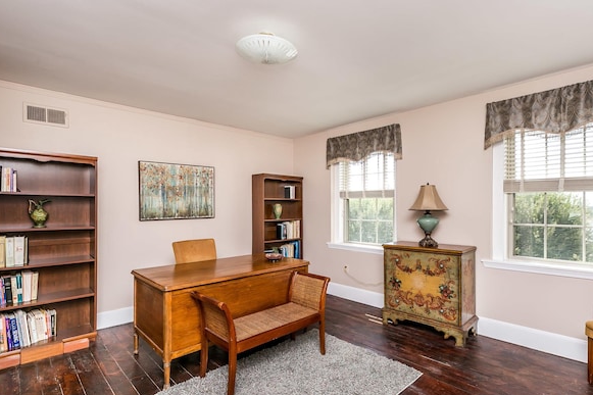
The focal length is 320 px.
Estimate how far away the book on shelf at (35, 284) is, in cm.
275.2
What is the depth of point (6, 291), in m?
2.62
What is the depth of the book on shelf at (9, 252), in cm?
260.4
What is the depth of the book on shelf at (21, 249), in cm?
265.2
